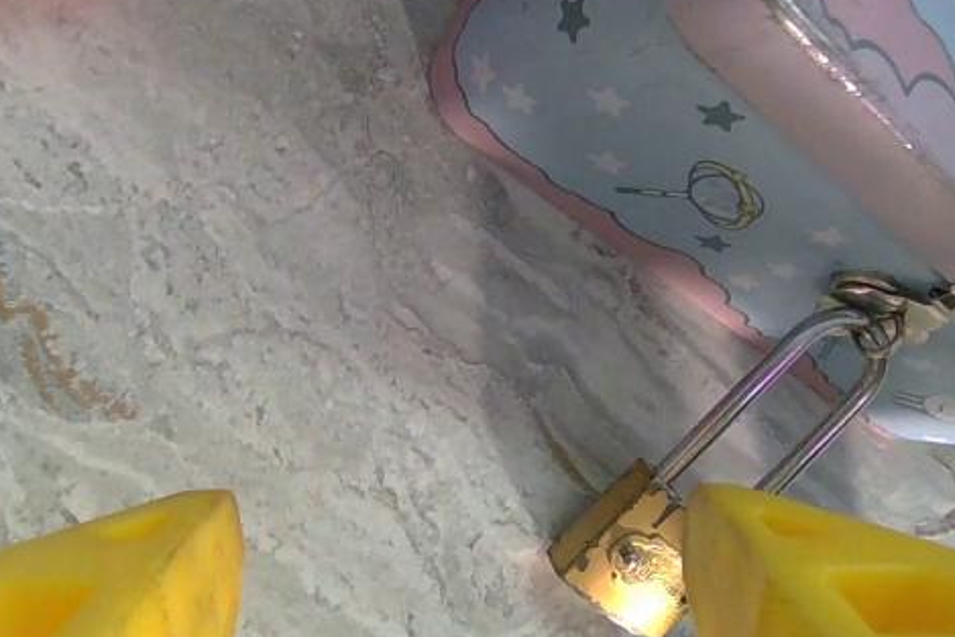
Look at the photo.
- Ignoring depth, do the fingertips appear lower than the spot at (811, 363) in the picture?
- Yes.
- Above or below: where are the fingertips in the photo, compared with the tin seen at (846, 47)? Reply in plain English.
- The fingertips appear below the tin seen at (846, 47) in the photo.
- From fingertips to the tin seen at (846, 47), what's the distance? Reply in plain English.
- Straight-line range from the fingertips to the tin seen at (846, 47): 7.2 cm.
